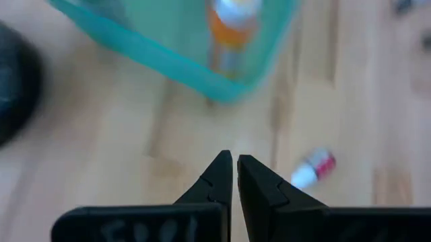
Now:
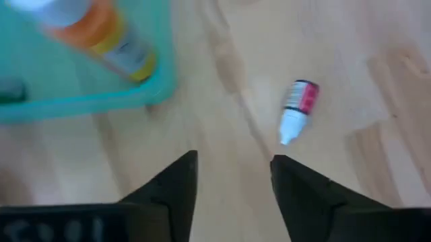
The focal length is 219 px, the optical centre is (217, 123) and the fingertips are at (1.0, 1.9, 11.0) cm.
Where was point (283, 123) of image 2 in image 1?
[298, 171]
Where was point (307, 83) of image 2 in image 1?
[329, 154]
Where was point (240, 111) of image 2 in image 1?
[270, 147]
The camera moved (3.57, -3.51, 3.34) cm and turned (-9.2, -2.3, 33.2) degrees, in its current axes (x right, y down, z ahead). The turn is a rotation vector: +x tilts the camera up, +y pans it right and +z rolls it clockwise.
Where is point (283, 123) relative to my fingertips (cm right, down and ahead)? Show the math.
Same point in image 1: (298, 171)
Lens distortion: small
With the camera's turn undone = (298, 171) rotated by (9.2, 2.3, -33.2) degrees = (311, 83)
Shift in y = 83 - 123 = -40 px
Pixels from centre = 83 - 123 = -40 px
Depth = (focal length · move down - pixels from centre · move ahead) / shift = (219 · (-3.51) - (-40) · 3.34) / (-40) = (-768.69 - (-133.6)) / (-40) = -635.09 / (-40) = 15.9 cm
Right of the camera = (x - centre x) · depth / focal length = (283 - 217) · 15.9 / 219 = 4.8 cm
Down from the camera = (y - centre y) · depth / focal length = (123 - 123) · 15.9 / 219 = 0.0 cm
From the fingertips = (right, down, depth) - fingertips = (4.8, 0.0, 15.9) - (1.0, 1.9, 11.0) = (3.8, -1.9, 4.9) cm
Between the fingers? no
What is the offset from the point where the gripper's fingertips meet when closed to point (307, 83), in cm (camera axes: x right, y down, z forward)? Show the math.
Same point in image 1: (329, 154)
Lens distortion: small
With the camera's turn undone = (329, 154) rotated by (9.2, 2.3, -33.2) degrees = (330, 50)
Shift in y = 50 - 83 = -33 px
Pixels from centre = 50 - 123 = -73 px
Depth = (focal length · move down - pixels from centre · move ahead) / shift = (219 · (-3.51) - (-73) · 3.34) / (-33) = (-768.69 - (-243.82)) / (-33) = -524.87 / (-33) = 15.9 cm
Right of the camera = (x - centre x) · depth / focal length = (307 - 217) · 15.9 / 219 = 6.5 cm
Down from the camera = (y - centre y) · depth / focal length = (83 - 123) · 15.9 / 219 = -2.9 cm
From the fingertips = (right, down, depth) - fingertips = (6.5, -2.9, 15.9) - (1.0, 1.9, 11.0) = (5.5, -4.8, 4.9) cm
Between the fingers? no
